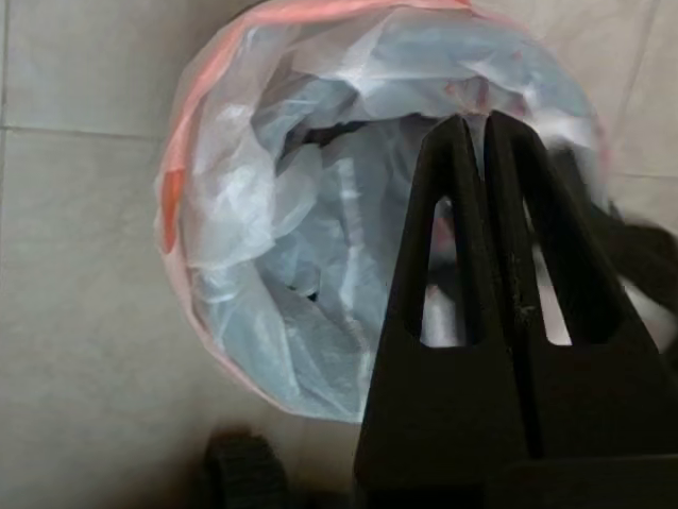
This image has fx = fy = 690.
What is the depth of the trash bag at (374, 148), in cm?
36.0
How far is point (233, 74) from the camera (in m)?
0.332
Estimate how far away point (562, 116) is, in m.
0.361
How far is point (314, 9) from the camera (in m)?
0.346
